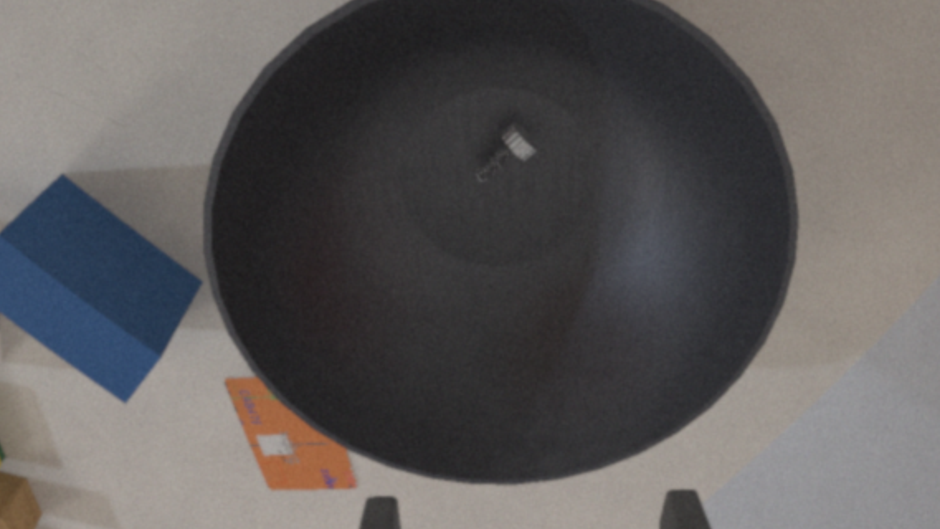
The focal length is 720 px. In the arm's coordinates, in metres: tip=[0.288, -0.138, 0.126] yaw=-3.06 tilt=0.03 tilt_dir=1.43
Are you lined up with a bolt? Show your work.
Bolt: at (504, 154)
Spot straight below the gripper: (509, 175)
Offset right in the image ≈ -0.002 m
Offset up in the image ≈ 0.013 m
Image right, in the arm's axes = (cos(yaw), sin(yaw)) = (cos(-3.06), sin(-3.06)) = (-0.997, -0.082)
Image up, in the arm's axes = (-sin(yaw), cos(yaw)) = (0.082, -0.997)
Move = offset right × image right + offset up × image up = -0.002 × (-0.997, -0.082) + 0.013 × (0.082, -0.997) = (0.003, -0.013) m
Goal = tip + move = (0.288, -0.138) + (0.003, -0.013) = (0.291, -0.151) m
Distance to move = √(0.003² + (-0.013)²) = 0.013 m
Lined up (within 0.02 m)? 0.013 < 0.02, so yes
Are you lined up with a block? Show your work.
Block: at (88, 286)
Spot straight below the gripper: (509, 175)
Offset right in the image ≈ -0.171 m
Offset up in the image ≈ -0.024 m
Image right, in the arm's axes = (cos(yaw), sin(yaw)) = (cos(-3.06), sin(-3.06)) = (-0.997, -0.082)
Image up, in the arm's axes = (-sin(yaw), cos(yaw)) = (0.082, -0.997)
Move = offset right × image right + offset up × image up = -0.171 × (-0.997, -0.082) + (-0.024) × (0.082, -0.997) = (0.169, 0.038) m
Goal = tip + move = (0.288, -0.138) + (0.169, 0.038) = (0.457, -0.100) m
Distance to move = √(0.169² + 0.038²) = 0.173 m
Lined up (within 0.02 m)? 0.173 ≥ 0.02, so no
